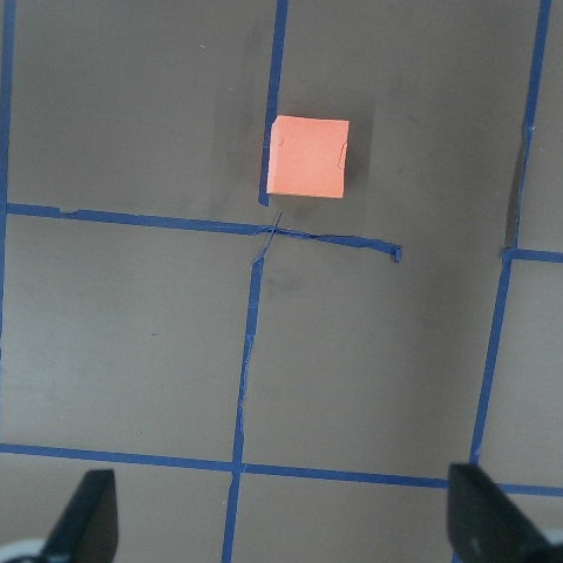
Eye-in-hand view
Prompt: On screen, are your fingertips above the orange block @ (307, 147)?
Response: No

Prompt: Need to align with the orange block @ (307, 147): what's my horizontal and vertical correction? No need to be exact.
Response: 4 centimeters to the right / 14 centimeters up

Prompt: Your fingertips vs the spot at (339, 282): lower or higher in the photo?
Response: Lower

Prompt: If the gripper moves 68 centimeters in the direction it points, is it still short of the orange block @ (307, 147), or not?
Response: No

